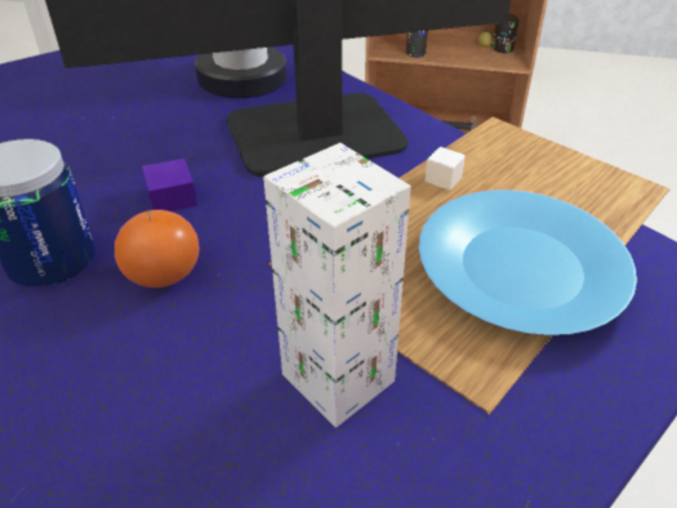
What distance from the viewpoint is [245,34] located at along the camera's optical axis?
0.712 meters

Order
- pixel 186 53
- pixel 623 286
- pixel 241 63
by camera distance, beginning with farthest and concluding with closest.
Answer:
pixel 241 63 > pixel 186 53 > pixel 623 286

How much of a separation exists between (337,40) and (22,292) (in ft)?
1.416

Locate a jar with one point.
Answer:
(30, 212)

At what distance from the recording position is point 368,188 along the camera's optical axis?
38.4 centimetres

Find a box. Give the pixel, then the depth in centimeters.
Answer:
(338, 276), 38.5 centimeters

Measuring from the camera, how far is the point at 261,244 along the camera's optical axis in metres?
0.660

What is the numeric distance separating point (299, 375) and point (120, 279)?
9.08 inches

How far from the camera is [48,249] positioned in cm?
58.5

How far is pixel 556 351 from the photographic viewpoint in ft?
1.783

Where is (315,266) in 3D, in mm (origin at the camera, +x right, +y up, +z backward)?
(-15, -8, -396)

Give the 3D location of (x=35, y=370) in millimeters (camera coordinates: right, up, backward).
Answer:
(-251, -96, -541)

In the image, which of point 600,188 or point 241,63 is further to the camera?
point 241,63

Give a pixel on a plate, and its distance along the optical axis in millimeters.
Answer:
[528, 262], 624 millimeters

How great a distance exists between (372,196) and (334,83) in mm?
422

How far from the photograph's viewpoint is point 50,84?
93.9cm

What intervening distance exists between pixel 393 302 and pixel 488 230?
0.255 m

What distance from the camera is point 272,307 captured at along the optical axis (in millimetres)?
590

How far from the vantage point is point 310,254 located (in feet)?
1.293
